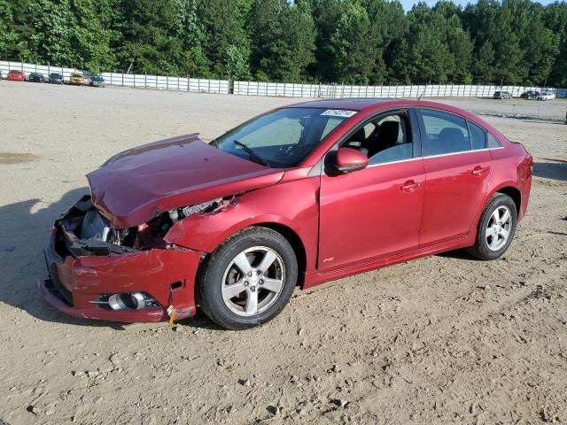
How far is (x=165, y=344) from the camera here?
10.9ft

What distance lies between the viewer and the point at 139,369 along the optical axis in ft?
9.98

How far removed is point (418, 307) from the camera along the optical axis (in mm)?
4016

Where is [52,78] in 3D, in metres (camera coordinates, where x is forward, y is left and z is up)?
(48.97, 23.40, 13.61)

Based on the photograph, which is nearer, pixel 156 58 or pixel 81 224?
pixel 81 224

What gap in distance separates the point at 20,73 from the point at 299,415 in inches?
2203

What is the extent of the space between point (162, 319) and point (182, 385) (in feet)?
1.67

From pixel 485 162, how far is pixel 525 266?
1.19 m

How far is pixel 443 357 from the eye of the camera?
3.30 meters

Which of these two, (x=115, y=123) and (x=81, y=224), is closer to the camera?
(x=81, y=224)

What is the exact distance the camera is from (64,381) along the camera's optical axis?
2900mm

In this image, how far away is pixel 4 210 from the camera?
19.4 feet

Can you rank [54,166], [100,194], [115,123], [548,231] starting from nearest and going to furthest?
[100,194], [548,231], [54,166], [115,123]

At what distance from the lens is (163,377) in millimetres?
2980

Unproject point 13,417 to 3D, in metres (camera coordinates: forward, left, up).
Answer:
(2.58, 1.44, -1.09)

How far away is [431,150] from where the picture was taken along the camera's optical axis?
4.38 m

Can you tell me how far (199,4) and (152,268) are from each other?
81.9 m

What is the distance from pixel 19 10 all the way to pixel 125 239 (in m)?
74.4

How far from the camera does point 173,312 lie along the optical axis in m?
3.25

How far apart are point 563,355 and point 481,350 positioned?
0.56 meters

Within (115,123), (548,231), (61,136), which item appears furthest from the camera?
(115,123)

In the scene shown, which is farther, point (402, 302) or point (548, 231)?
point (548, 231)

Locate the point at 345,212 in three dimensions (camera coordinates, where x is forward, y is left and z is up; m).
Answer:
(3.79, -0.49, 0.00)
